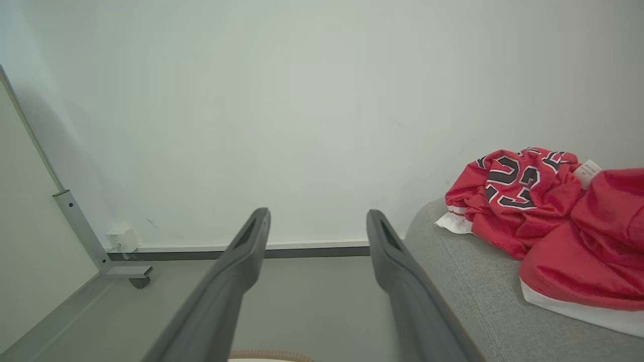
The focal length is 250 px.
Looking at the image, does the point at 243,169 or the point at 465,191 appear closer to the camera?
the point at 465,191

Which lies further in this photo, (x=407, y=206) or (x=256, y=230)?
(x=407, y=206)

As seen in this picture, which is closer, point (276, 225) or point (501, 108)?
point (501, 108)

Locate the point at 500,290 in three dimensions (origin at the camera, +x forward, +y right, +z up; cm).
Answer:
(27.3, 20.3, -10.1)

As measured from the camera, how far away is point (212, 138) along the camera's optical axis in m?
0.736

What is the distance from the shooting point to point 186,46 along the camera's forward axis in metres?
0.628

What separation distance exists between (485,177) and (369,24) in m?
0.447

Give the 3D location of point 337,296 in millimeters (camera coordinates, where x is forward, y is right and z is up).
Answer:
(722, 47, -282)

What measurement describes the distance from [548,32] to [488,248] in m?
0.552

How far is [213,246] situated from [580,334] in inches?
37.93

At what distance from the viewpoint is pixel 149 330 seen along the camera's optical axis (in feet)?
2.300

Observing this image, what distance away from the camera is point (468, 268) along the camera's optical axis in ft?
1.043

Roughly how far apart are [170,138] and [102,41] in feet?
0.991

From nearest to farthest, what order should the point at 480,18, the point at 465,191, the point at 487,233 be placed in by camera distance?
the point at 487,233 → the point at 465,191 → the point at 480,18

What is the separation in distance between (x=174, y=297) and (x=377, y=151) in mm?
798

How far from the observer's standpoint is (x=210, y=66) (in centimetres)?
64.3

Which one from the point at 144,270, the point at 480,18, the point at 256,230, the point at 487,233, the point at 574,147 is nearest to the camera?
the point at 256,230

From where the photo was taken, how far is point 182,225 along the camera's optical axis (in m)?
0.904

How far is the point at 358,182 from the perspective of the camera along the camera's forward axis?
29.24 inches

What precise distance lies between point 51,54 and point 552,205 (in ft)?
4.018

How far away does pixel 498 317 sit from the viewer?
25.4 centimetres

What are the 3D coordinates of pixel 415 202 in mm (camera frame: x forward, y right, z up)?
(749, 287, -4)

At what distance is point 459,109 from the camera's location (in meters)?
0.615
